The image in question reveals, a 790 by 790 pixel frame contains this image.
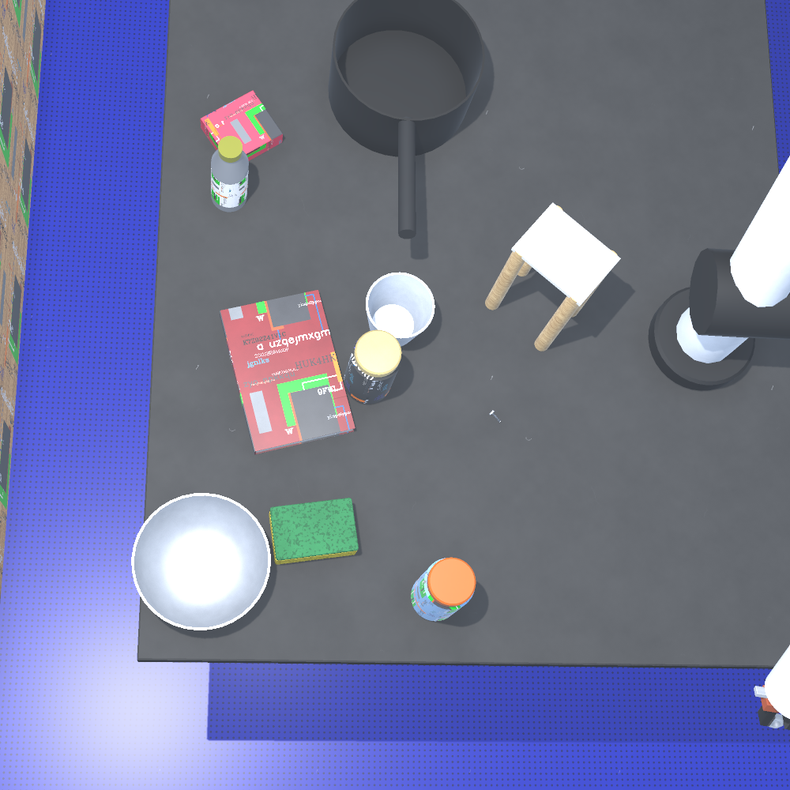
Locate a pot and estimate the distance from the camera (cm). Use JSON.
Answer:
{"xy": [404, 80], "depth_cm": 195.8}

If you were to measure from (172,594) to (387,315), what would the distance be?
1.492ft

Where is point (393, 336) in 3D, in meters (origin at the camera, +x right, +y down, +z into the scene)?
(-0.002, -0.070, 1.718)

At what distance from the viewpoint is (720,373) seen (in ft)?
6.11

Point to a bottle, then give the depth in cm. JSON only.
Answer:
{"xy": [229, 174], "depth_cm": 177.2}

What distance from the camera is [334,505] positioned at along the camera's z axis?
175.0cm

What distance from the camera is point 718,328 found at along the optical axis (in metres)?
1.70

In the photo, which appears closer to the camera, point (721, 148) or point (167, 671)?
point (721, 148)

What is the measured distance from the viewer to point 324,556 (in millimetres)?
1750

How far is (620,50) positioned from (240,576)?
91.9cm

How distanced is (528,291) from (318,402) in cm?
32.8

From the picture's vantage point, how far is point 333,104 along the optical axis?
1.92 m

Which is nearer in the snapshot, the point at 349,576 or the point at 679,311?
the point at 349,576

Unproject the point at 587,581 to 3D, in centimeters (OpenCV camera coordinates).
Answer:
(24.4, 23.7, 180.2)

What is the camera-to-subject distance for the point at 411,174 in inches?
70.18

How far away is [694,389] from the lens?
1.88 meters

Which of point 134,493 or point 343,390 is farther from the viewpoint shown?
point 134,493

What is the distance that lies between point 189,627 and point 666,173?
0.90m

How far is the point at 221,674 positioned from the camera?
8.502 feet
